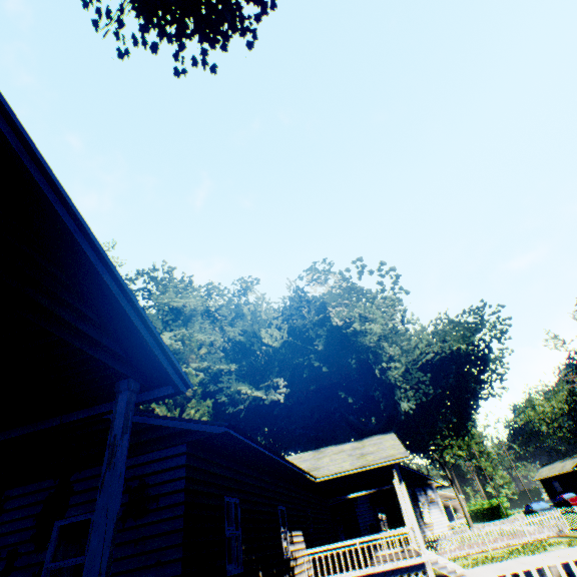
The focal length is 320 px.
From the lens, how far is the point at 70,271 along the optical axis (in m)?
4.11

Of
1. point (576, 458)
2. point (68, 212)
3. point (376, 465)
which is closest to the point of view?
point (68, 212)

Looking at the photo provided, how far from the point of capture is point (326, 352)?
2452 centimetres

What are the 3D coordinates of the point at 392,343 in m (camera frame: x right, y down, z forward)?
(6.97, 3.68, 21.41)

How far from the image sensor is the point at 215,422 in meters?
7.10

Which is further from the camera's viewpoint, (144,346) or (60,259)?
(144,346)

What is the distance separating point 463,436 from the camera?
2447 centimetres

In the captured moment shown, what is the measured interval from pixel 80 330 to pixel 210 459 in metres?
5.94

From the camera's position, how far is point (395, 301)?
84.1 ft

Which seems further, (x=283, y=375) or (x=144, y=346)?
(x=283, y=375)

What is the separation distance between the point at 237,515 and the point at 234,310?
19.3 m

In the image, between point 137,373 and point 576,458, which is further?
point 576,458

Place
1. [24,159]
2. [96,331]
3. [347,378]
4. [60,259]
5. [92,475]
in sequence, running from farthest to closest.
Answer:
[347,378] → [92,475] → [96,331] → [60,259] → [24,159]

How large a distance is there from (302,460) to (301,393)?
728 cm

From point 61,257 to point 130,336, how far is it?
1358 millimetres

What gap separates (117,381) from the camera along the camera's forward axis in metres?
4.80

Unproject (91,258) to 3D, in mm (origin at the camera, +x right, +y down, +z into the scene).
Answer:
(-2378, -354, 3922)

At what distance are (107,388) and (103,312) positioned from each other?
4.23ft

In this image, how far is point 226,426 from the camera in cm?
702

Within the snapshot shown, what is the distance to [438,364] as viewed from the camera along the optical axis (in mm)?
22801

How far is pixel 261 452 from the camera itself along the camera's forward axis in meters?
9.00

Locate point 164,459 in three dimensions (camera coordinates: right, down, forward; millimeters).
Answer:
(-2844, 3948, 7553)

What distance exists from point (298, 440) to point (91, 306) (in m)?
31.9
